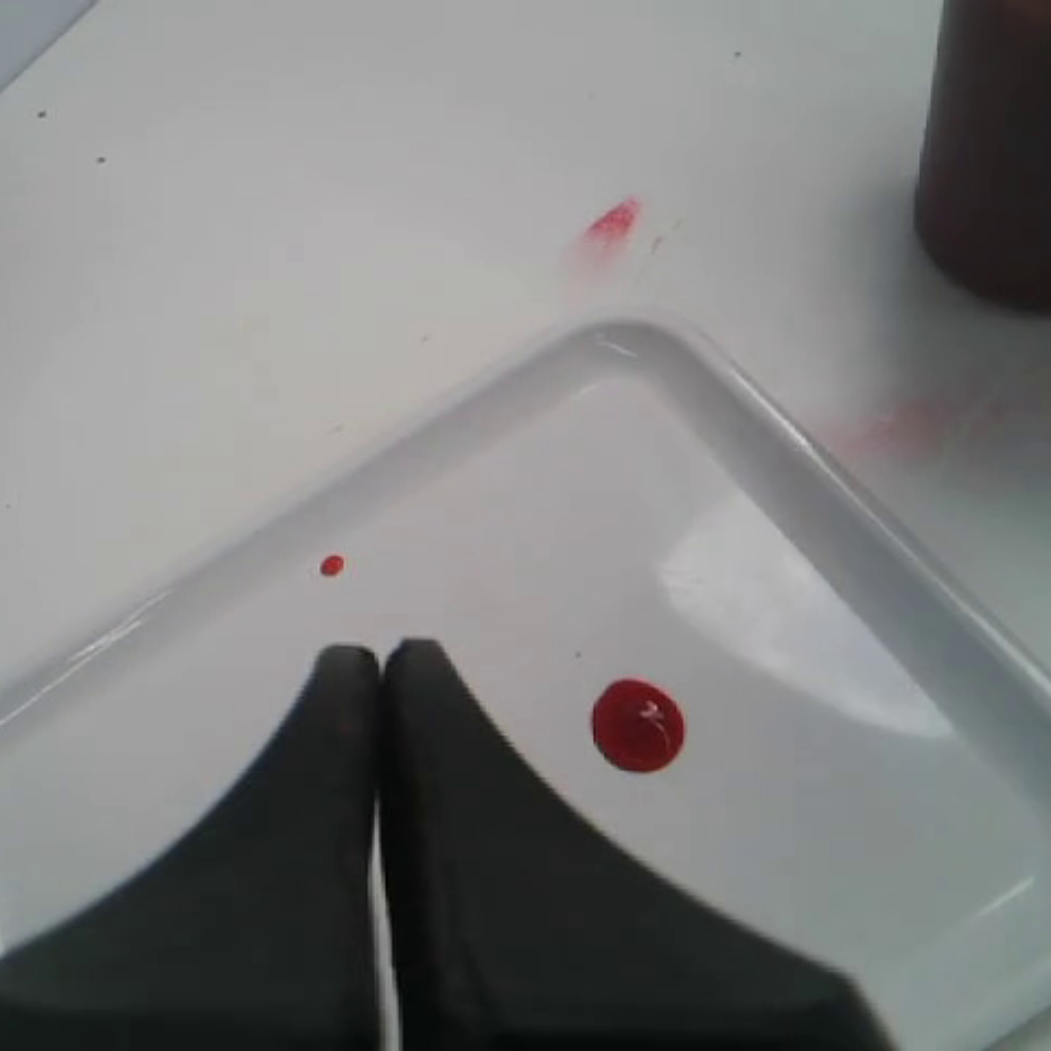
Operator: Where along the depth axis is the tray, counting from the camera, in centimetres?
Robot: approx. 31.5 cm
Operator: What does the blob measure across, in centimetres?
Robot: approx. 2.1 cm
